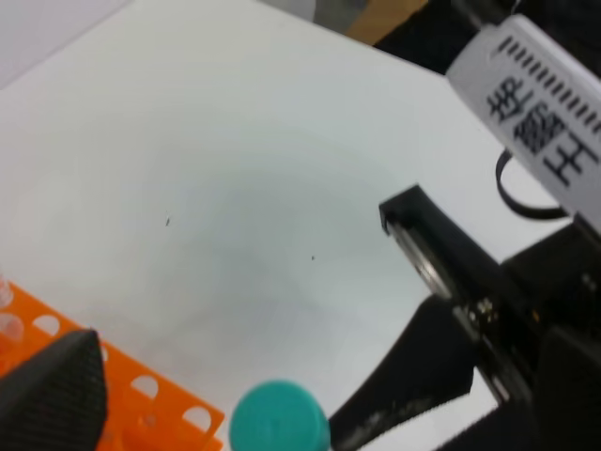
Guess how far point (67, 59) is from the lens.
51.1 cm
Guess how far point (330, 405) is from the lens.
33.4 cm
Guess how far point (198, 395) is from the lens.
32.7 cm
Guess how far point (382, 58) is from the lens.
55.5 cm
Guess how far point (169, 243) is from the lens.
39.1 cm
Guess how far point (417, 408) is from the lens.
17.1 cm
